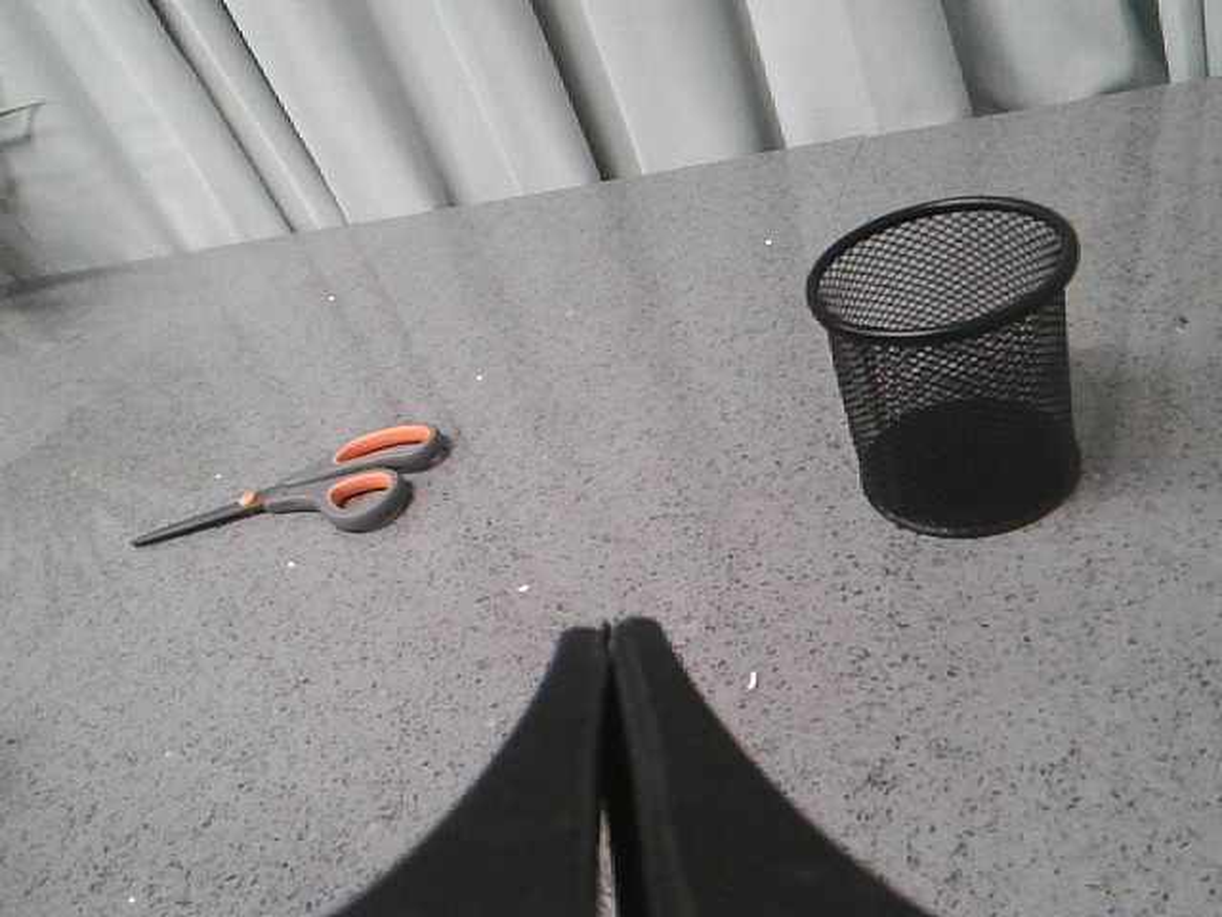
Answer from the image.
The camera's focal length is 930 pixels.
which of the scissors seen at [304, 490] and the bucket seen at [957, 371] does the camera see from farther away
scissors

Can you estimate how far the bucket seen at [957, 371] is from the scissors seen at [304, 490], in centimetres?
36.5

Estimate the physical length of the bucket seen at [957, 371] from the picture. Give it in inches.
5.0

